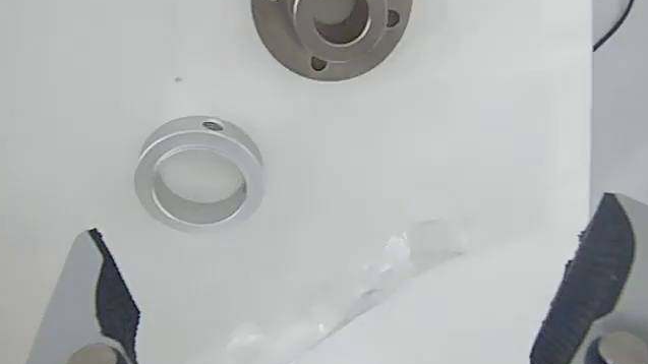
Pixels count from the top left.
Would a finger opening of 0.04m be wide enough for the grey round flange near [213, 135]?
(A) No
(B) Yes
A
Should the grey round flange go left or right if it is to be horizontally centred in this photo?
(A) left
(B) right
B
